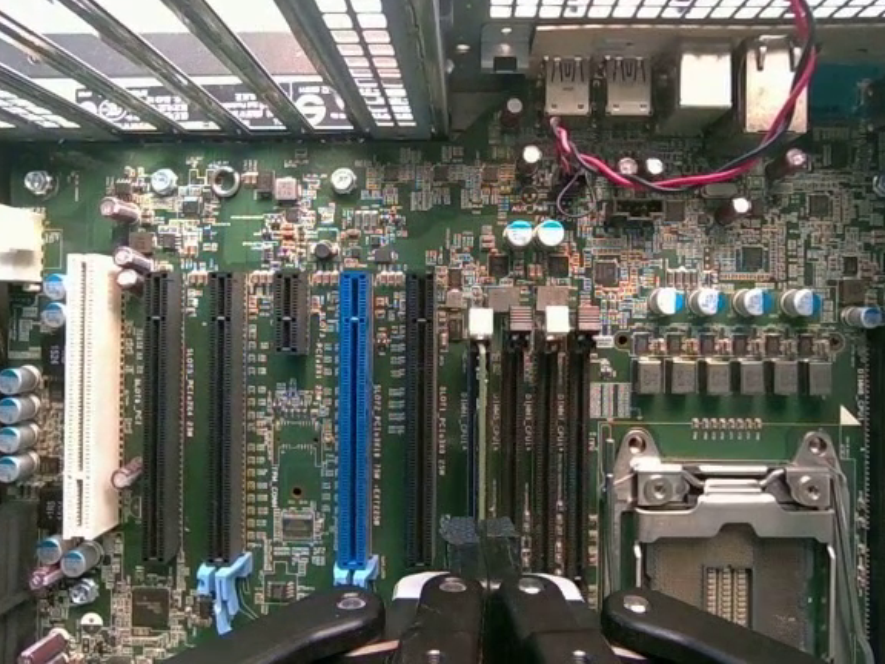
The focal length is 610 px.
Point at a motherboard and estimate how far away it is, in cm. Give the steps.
Position in the image: (348, 363)
Edge pixels: (37, 390), (868, 388)
Apparent span = √((868 - 37)² + (390 - 388)²) = 831 px
Physical span ≈ 26.7 cm
Distance = focal length · physical span / apparent span = 610 · 26.7 / 831 = 19.6 cm
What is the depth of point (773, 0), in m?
0.15
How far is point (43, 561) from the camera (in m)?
0.19
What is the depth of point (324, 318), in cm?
19.5
